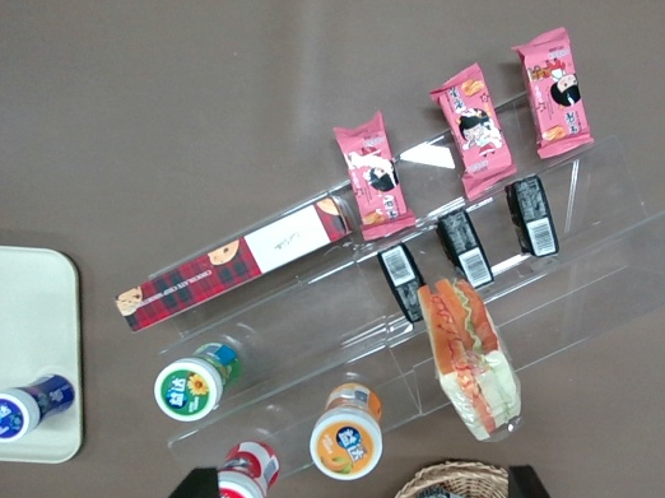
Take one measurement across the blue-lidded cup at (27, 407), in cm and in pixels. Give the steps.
Physical size ~ 4.6 cm
Edge pixels: (21, 388), (35, 427)
Size in the image = sqrt((35 - 21)**2 + (427 - 388)**2) = 41 px
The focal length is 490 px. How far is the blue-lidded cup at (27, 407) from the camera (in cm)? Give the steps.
Distance = focal length * physical size / size in the image = 490 * 4.6 / 41 = 55.0 cm
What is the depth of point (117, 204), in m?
0.572
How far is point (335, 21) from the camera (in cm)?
54.7
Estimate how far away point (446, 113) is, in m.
0.501
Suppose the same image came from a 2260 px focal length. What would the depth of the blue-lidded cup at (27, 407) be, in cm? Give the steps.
Distance = focal length * physical size / size in the image = 2260 * 4.6 / 41 = 253.6 cm
